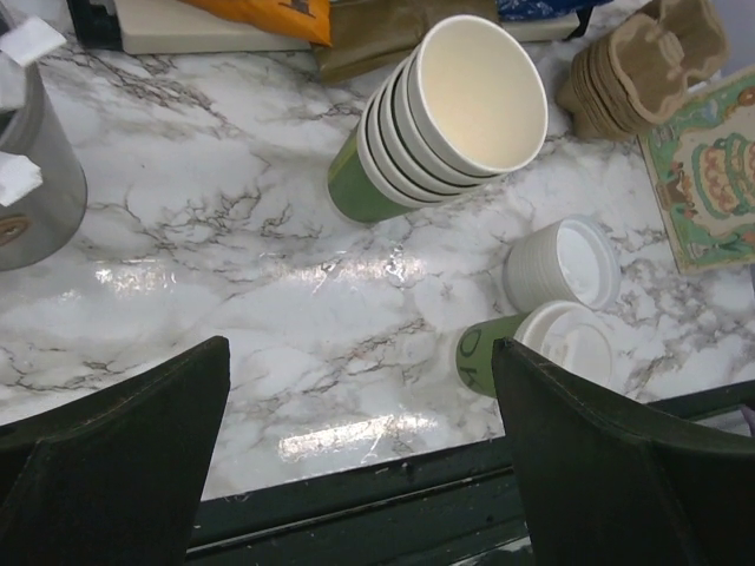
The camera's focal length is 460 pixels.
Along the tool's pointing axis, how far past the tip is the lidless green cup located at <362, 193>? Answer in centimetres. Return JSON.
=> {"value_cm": 18.1}
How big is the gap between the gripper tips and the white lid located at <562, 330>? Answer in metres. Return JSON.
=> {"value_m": 0.230}
